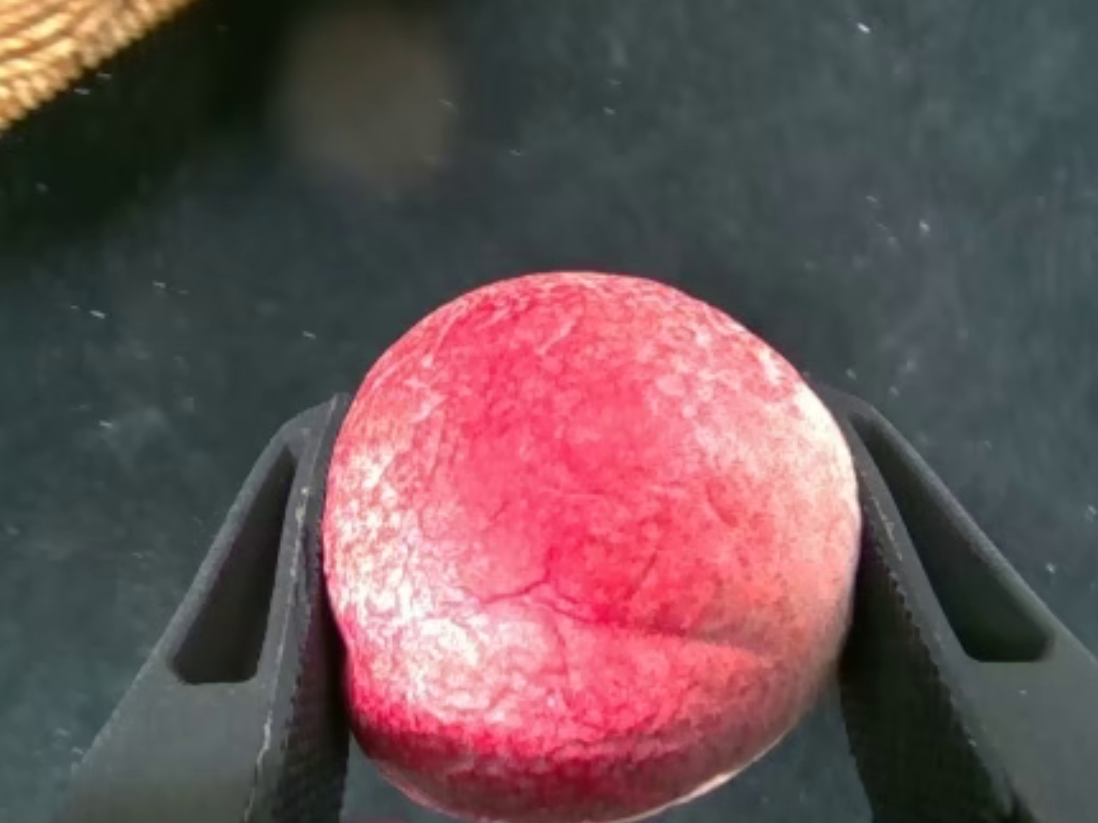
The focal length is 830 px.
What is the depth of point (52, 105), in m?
0.130
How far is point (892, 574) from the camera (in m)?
0.090
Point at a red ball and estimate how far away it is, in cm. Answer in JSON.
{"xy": [589, 531], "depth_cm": 8.1}
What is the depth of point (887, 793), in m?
0.092
